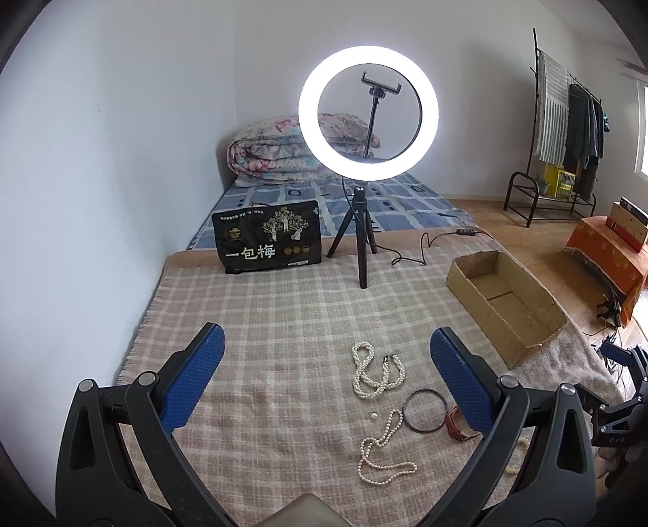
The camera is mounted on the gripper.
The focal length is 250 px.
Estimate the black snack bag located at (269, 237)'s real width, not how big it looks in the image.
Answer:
14.5 cm
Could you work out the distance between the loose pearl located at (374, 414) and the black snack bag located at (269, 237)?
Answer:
40.5 cm
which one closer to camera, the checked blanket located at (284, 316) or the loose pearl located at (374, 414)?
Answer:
The loose pearl
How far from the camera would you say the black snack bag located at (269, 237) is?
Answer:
53.8 cm
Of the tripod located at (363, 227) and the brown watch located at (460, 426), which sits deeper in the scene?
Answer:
The tripod
